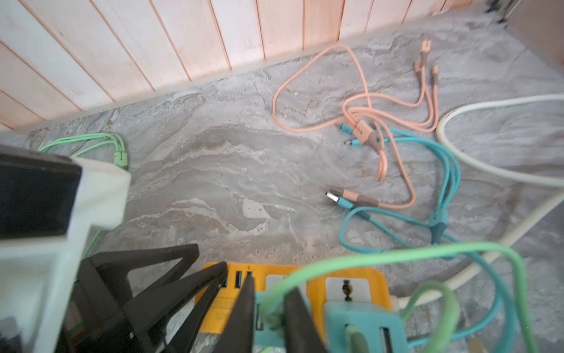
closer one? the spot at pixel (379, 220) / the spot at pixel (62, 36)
the spot at pixel (379, 220)

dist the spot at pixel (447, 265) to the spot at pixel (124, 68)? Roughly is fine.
~0.50 meters

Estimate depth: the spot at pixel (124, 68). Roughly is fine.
~0.33 meters

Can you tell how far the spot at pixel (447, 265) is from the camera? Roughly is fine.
~0.18 meters

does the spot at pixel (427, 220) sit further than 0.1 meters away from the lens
yep

